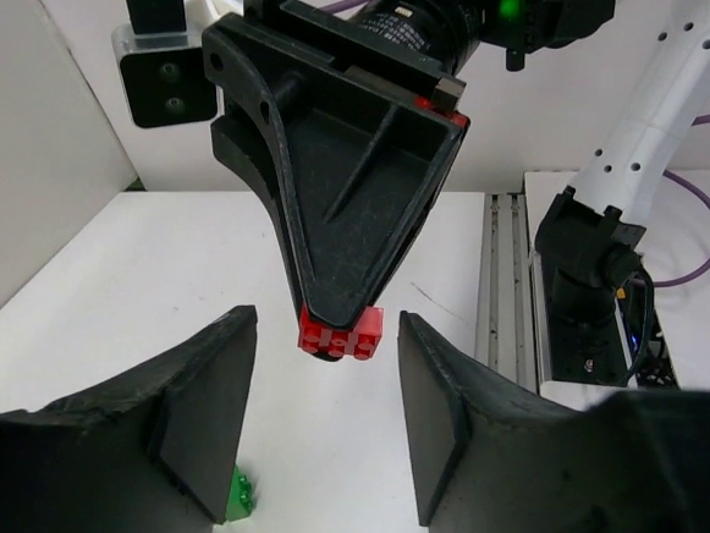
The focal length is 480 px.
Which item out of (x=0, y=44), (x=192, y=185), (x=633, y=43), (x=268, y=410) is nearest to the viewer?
(x=268, y=410)

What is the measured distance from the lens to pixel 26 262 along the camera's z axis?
74.3cm

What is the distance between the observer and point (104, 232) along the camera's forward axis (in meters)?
0.825

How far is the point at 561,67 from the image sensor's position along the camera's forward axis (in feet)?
2.117

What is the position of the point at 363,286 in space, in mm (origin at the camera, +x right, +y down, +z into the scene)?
(2, 6, 138)

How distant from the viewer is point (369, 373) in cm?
52.9

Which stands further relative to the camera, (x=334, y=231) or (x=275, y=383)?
(x=275, y=383)

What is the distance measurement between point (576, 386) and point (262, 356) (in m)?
0.341

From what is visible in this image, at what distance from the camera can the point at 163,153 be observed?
2.993 ft

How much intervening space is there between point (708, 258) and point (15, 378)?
0.874 meters

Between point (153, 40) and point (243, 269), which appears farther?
point (243, 269)

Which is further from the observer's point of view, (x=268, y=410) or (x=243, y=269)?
(x=243, y=269)

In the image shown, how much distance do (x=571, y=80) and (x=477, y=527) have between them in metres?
0.711

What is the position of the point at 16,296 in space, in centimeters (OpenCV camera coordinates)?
(-52.3, 4.6, 72.1)

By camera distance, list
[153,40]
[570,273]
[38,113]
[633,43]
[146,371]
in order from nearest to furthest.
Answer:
[146,371], [153,40], [570,273], [633,43], [38,113]

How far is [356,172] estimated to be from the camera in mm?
155

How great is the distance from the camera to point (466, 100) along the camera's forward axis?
2.311 feet

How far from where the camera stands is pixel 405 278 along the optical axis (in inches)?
25.12

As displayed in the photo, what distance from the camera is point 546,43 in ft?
0.817

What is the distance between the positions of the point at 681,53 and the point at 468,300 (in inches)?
12.60

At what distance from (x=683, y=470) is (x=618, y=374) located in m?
0.510

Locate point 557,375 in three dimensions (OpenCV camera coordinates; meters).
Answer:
(0.203, 0.110, 0.483)
